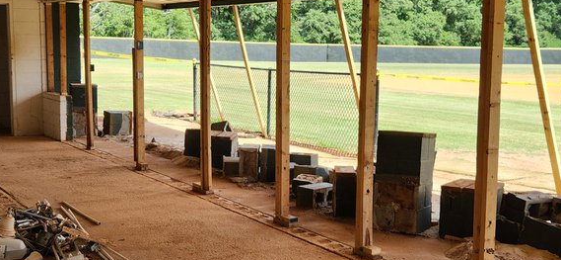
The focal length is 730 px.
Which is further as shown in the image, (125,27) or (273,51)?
(125,27)

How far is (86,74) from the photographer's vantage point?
12193 mm

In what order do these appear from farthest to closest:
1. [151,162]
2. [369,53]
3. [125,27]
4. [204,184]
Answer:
[125,27]
[151,162]
[204,184]
[369,53]

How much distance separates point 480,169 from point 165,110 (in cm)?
1463

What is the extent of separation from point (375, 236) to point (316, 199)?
135cm

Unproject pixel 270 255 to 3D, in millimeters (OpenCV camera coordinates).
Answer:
(-84, 1096, 6330)

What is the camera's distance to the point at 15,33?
13872 mm

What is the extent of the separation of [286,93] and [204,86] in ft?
5.83

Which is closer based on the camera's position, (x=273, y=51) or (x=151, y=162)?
(x=151, y=162)

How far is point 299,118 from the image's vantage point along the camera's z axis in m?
17.7

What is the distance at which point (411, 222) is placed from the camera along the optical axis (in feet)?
23.1

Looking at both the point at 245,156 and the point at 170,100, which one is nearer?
the point at 245,156

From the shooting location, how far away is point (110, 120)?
1437 centimetres

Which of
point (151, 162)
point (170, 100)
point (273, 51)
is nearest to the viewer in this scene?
point (151, 162)

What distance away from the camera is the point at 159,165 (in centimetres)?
1106

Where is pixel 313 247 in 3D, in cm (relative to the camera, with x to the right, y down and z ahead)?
(30, 108, 662)

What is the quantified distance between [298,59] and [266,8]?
4.22m

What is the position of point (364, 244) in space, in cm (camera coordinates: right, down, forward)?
(74, 100, 633)

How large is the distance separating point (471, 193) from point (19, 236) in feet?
13.4

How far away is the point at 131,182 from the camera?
9658 mm

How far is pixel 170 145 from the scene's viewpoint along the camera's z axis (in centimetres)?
1298

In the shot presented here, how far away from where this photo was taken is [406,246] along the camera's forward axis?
21.9 feet

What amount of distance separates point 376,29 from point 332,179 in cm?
230
